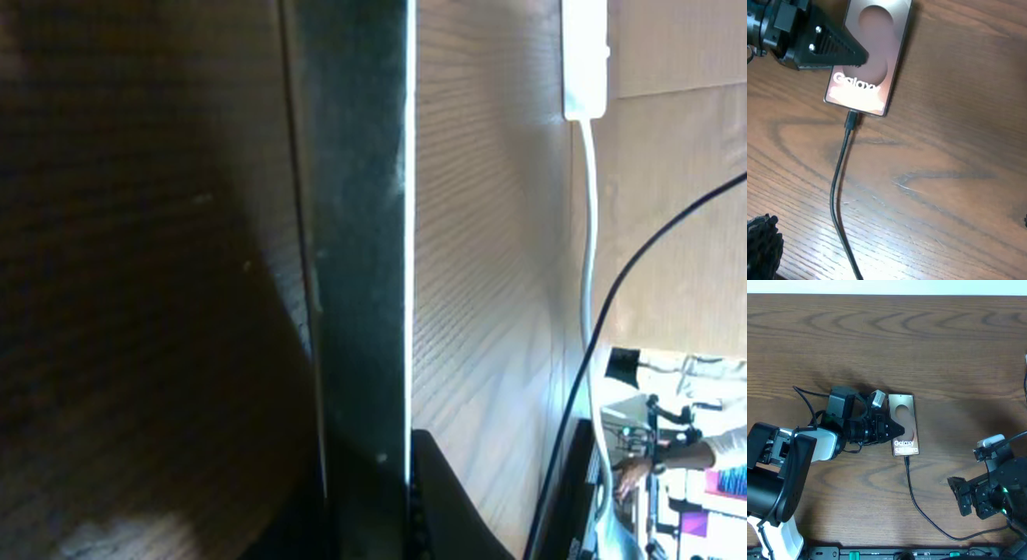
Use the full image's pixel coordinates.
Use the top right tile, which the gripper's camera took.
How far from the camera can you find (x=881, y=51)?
32.3cm

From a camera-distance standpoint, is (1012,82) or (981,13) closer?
(1012,82)

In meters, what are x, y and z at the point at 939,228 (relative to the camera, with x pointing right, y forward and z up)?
(0.059, 0.283, -0.100)

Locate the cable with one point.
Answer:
(832, 194)

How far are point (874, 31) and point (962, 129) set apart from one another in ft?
0.56

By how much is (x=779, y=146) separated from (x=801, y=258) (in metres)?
0.14

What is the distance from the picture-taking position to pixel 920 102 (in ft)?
1.05

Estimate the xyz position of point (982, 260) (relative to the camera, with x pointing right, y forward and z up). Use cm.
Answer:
(10.3, 26.8, -13.1)

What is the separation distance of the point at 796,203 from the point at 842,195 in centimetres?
6.1

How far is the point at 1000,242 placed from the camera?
10.59 inches

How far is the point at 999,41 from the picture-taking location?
1.062ft

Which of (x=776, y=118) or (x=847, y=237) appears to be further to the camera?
(x=776, y=118)

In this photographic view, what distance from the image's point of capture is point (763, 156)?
0.34 m

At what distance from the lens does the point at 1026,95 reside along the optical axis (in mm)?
301

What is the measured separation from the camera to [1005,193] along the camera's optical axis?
0.28 meters

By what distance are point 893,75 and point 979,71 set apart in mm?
112

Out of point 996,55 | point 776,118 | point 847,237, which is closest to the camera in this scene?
point 847,237

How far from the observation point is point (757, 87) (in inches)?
14.49
